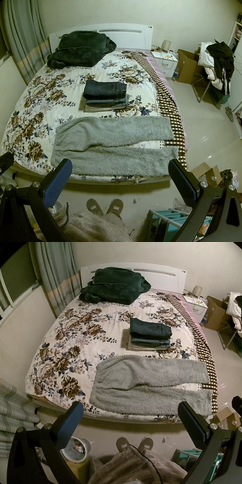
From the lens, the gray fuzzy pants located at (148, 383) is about 29 in away.
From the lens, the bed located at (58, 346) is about 38 in away.
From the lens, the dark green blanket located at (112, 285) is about 50 in away.
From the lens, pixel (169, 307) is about 50 in away.
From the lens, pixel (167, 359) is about 33 in away.
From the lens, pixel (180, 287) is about 59 in away.
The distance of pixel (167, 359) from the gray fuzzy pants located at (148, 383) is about 10 in.
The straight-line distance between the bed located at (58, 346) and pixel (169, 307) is 54 in.
